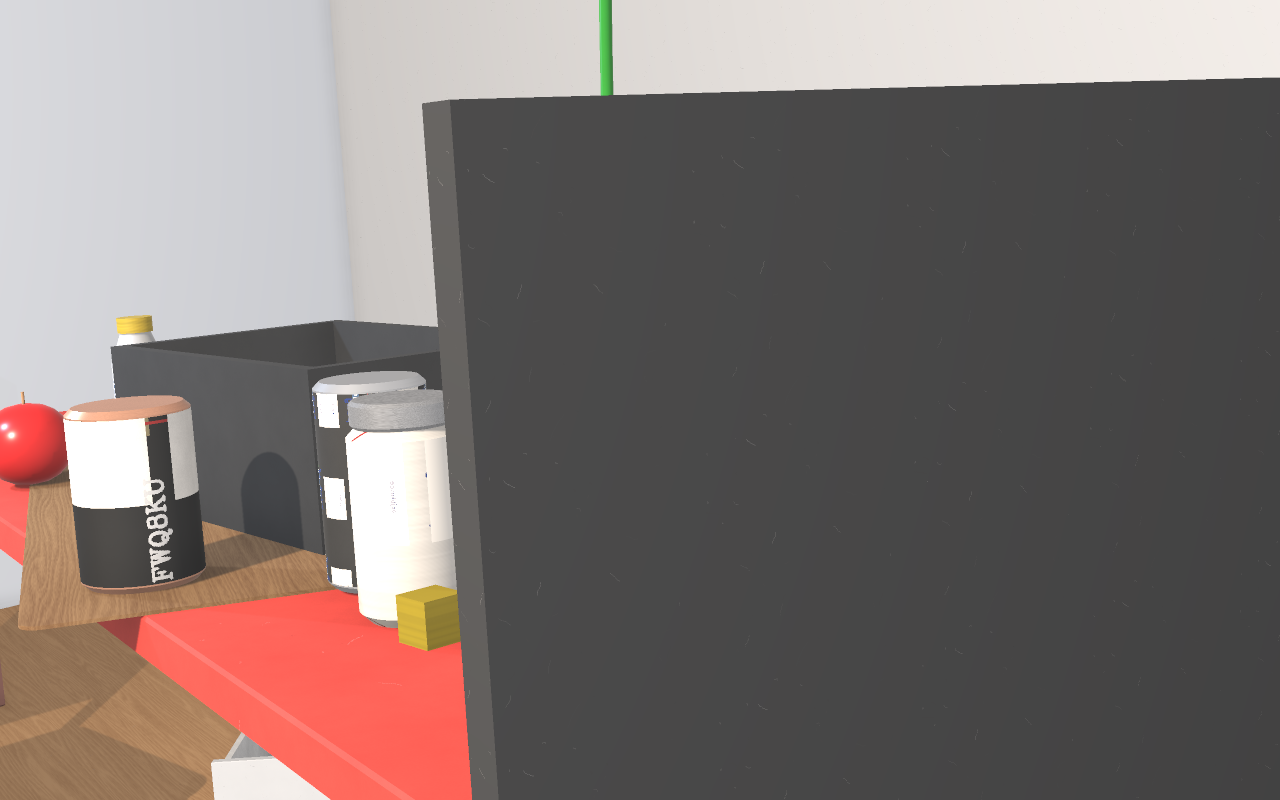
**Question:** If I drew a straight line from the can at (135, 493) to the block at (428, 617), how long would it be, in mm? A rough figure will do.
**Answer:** Approx. 237 millimetres

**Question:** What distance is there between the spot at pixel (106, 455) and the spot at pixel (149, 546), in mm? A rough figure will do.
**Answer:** Approx. 60 millimetres

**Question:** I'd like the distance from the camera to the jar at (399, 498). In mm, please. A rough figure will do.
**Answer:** Approx. 851 millimetres

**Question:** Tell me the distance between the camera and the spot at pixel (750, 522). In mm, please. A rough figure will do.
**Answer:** Approx. 586 millimetres

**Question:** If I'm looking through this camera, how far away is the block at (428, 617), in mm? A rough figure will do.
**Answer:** Approx. 823 millimetres

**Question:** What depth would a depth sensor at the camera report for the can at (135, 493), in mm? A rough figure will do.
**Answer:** Approx. 954 millimetres

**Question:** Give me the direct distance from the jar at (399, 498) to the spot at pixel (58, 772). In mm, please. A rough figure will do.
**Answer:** Approx. 2472 millimetres

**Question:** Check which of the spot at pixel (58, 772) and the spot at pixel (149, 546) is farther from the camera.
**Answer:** The spot at pixel (58, 772)

